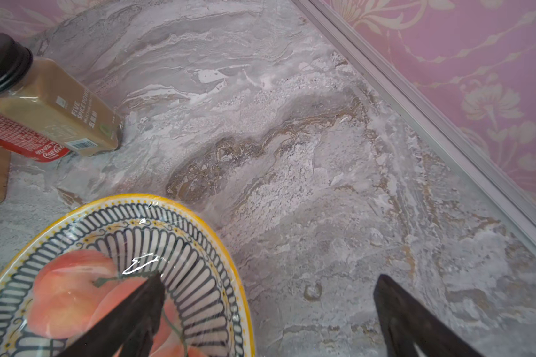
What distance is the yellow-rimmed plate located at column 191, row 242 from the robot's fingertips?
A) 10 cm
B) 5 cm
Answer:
A
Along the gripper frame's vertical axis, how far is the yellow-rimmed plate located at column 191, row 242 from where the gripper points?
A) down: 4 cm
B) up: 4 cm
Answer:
A
